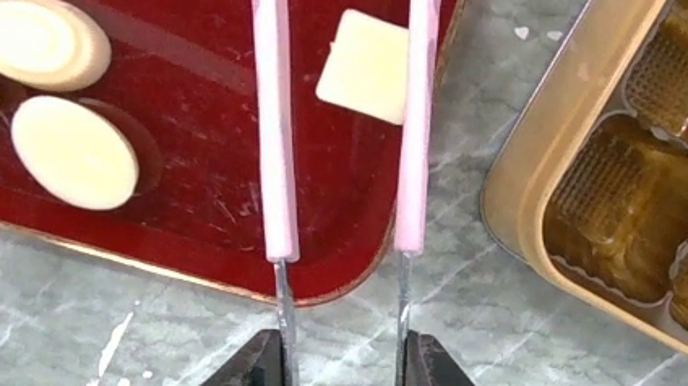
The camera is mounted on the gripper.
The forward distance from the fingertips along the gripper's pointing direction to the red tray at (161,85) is 10 centimetres.
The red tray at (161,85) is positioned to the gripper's left.
